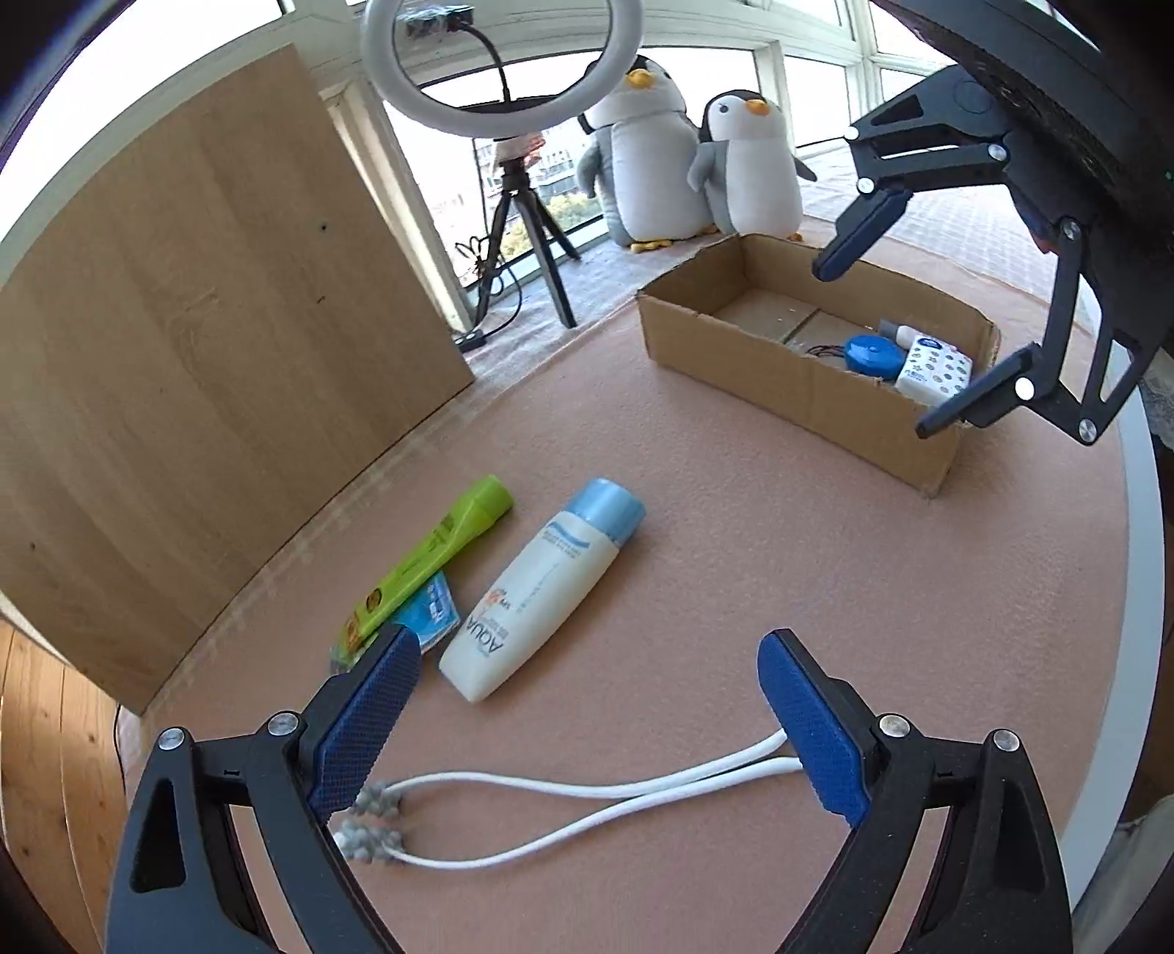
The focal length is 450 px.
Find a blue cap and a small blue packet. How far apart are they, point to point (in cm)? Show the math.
Blue cap: at (605, 505), depth: about 25.1 cm
Small blue packet: at (430, 614), depth: about 25.0 cm
Offset across the image: about 12.1 cm
Depth offset = 25.1 - 25.0 = 0.1 cm
Straight-line distance = sqrt(offset across the image^2 + depth offset^2) = sqrt(12.1^2 + 0.1^2) = 12.1 cm
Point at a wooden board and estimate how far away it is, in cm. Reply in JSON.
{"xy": [221, 332], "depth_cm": 28.8}
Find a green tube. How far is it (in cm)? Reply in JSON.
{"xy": [478, 508], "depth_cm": 28.5}
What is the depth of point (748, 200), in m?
0.45
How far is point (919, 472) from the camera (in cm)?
22.4
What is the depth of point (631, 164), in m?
0.48
